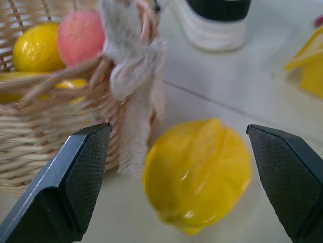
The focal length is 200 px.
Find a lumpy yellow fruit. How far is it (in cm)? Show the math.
Position in the image: (199, 172)
Edge pixels: (169, 129), (225, 215)
Span in the image = √((225 - 169)² + (215 - 129)²) = 103 px
Real span ≈ 7.7 cm
Depth = focal length × real span / span in the image = 200 × 7.7 / 103 = 15.0 cm
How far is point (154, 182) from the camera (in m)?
0.143
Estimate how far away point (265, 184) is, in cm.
8.6
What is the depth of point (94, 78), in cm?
11.0
